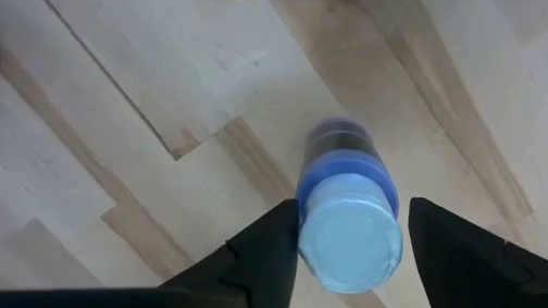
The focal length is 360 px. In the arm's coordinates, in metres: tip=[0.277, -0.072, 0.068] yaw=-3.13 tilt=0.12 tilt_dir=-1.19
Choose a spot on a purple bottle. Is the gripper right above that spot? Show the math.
Purple bottle: at (347, 219)
Where the gripper would land: (362, 216)
Offset right in the image ~ -0.005 m
Offset up in the image ~ 0.008 m
Image right, in the arm's axes = (cos(yaw), sin(yaw)) = (cos(-3.13), sin(-3.13)) = (-1.000, -0.012)
Image up, in the arm's axes = (-sin(yaw), cos(yaw)) = (0.012, -1.000)
Move = offset right * image right + offset up * image up = -0.005 * (-1.000, -0.012) + 0.008 * (0.012, -1.000) = (0.005, -0.008) m
Goal = tip + move = (0.277, -0.072) + (0.005, -0.008) = (0.282, -0.080) m
Distance to move = sqrt(0.005**2 + (-0.008)**2) = 0.009 m
Lined up (within 0.02 m)? 0.009 < 0.02, so yes
